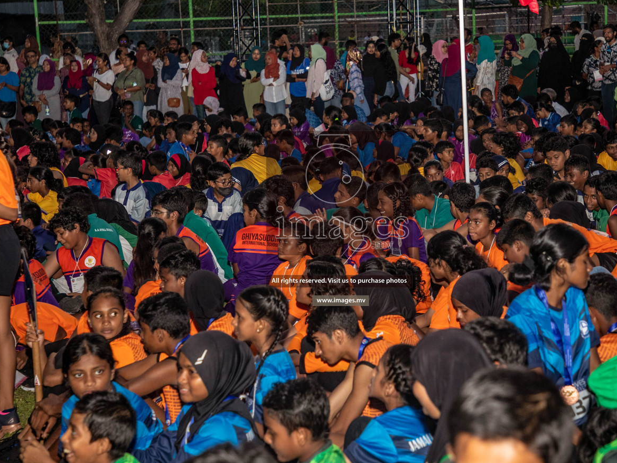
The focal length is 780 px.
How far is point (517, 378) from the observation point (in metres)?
1.88

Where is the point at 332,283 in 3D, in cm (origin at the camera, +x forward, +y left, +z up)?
(435, -13, -29)

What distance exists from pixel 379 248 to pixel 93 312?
7.06ft

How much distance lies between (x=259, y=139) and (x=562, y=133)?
4062mm

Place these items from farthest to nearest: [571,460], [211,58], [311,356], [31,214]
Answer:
[211,58] > [31,214] > [311,356] > [571,460]

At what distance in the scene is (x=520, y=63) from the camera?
49.1 ft

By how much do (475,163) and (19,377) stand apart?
187 inches

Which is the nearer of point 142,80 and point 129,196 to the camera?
point 129,196

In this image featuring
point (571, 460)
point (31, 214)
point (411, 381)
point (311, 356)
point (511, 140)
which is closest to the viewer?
point (571, 460)

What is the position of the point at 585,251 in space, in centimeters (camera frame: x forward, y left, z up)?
(346, -125, -9)

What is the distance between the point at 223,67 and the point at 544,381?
14.0 meters

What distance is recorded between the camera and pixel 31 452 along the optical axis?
3649 millimetres

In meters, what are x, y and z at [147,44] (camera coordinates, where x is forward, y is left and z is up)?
(19.09, 3.93, 4.58)

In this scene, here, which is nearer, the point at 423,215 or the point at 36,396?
the point at 36,396

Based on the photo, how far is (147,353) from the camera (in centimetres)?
450

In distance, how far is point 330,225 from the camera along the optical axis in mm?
5553

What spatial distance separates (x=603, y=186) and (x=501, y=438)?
15.4 feet

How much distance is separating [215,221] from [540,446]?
5.54 meters

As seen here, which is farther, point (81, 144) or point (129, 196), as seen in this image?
point (81, 144)

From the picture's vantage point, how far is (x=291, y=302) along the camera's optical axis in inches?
200

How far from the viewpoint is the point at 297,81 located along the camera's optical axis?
14.5 metres

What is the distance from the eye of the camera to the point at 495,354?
2.81m

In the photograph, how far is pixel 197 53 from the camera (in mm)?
14907
